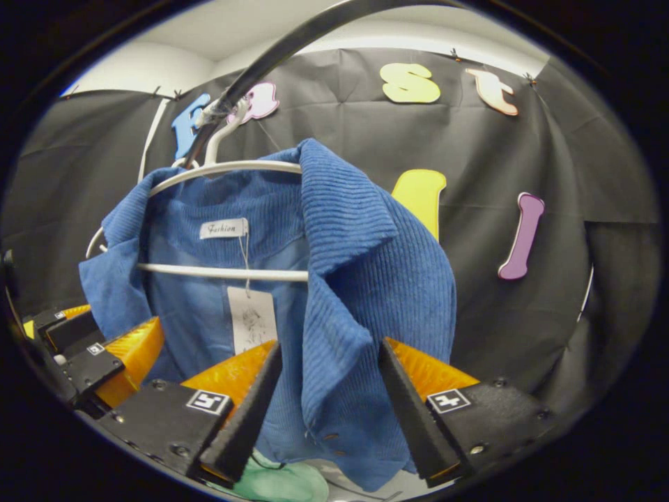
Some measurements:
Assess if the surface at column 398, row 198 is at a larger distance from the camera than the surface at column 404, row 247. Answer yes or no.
yes

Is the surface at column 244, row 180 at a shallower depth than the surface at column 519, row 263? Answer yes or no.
yes

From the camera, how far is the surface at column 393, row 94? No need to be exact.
approximately 53 centimeters

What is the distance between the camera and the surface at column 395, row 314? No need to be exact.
approximately 13 centimeters

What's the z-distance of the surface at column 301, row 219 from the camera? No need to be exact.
approximately 15 centimeters

